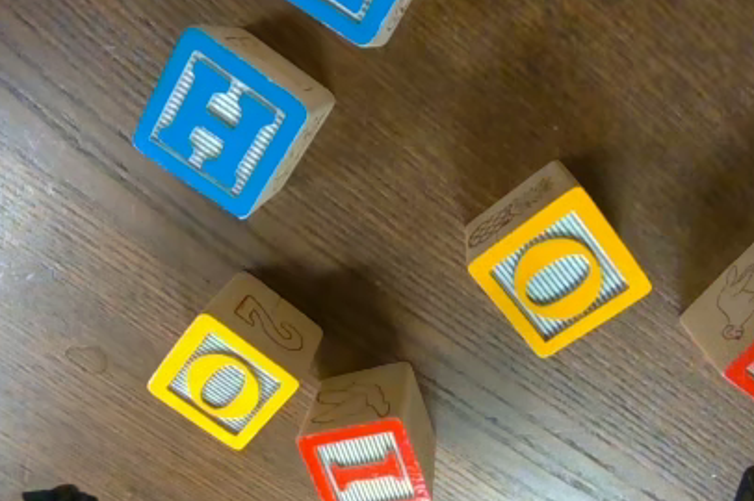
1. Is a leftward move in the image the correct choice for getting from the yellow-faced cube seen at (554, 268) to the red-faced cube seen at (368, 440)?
yes
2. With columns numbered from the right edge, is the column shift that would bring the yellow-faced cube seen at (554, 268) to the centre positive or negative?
positive
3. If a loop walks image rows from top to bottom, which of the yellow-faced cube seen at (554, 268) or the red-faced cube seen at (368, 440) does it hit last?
the red-faced cube
